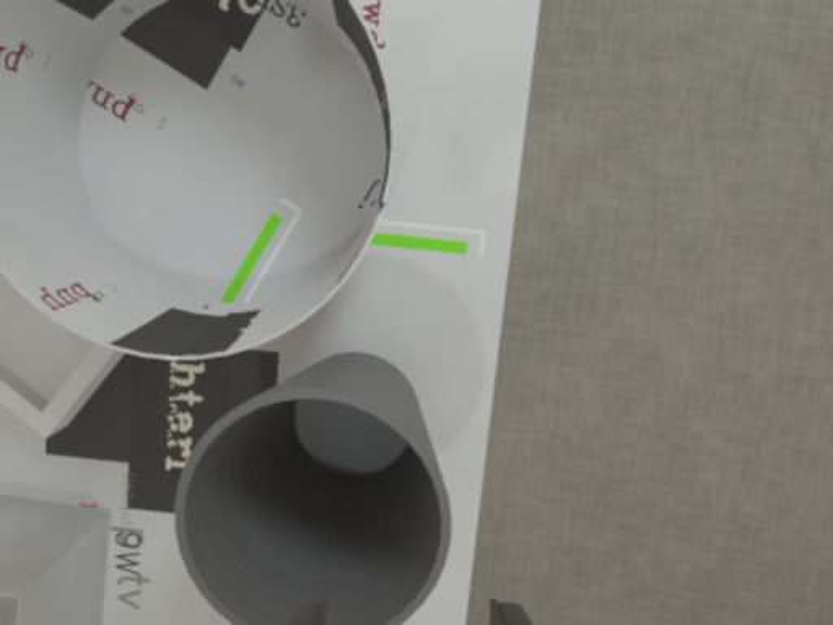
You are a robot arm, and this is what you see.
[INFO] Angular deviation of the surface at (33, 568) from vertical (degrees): 0
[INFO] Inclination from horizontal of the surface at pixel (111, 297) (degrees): 83
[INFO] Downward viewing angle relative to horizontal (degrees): 81
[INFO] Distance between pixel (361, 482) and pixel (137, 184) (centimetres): 15.7
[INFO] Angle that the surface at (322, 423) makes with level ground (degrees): 0
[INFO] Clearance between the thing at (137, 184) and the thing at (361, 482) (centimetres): 1.4
